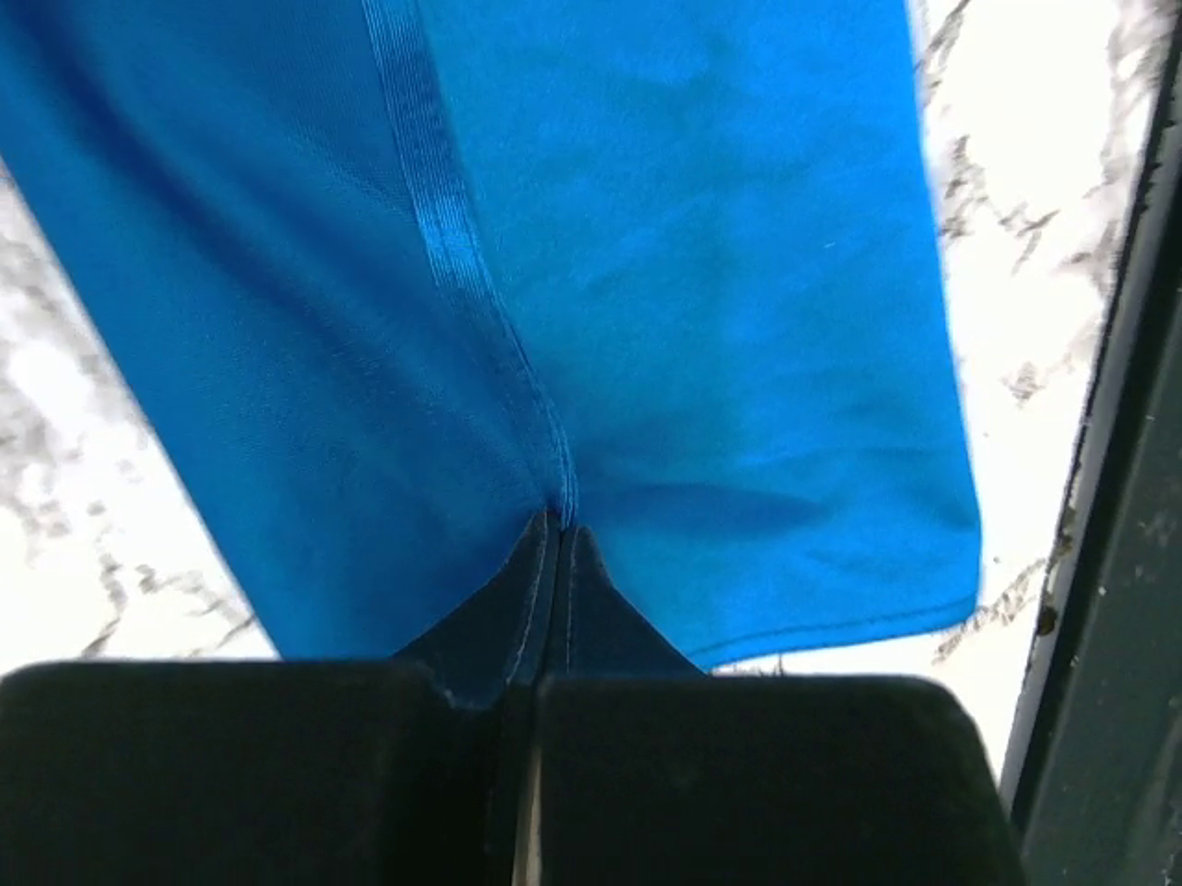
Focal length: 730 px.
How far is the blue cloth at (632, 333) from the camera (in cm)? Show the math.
Physical size ≈ 17.6 cm
Endpoints: (102, 333), (944, 333)
Size in the image = 944 - 102 = 842 px
Distance = focal length * physical size / size in the image = 730 * 17.6 / 842 = 15.3 cm
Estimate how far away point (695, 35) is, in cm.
13.6
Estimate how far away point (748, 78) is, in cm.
14.0
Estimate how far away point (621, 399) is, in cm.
15.6
